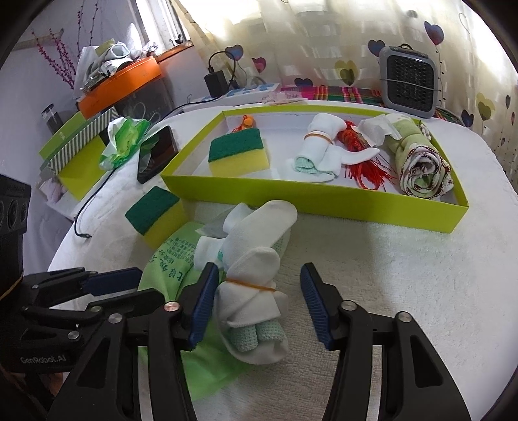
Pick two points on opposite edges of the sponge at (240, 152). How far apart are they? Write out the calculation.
Actual size ~ 5.5 cm
Edge pixels: (208, 162), (263, 146)
Apparent size = sqrt((263 - 208)**2 + (162 - 146)**2) = 57 px
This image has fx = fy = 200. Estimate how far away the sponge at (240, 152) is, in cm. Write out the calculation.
Distance from the camera = focal length * actual size / apparent size = 200 * 5.5 / 57 = 19.3 cm
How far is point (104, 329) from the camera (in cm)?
5.1
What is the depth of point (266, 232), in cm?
11.7
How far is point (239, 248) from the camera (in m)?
0.111
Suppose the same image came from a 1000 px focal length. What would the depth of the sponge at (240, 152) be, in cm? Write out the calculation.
Distance from the camera = focal length * actual size / apparent size = 1000 * 5.5 / 57 = 96.5 cm
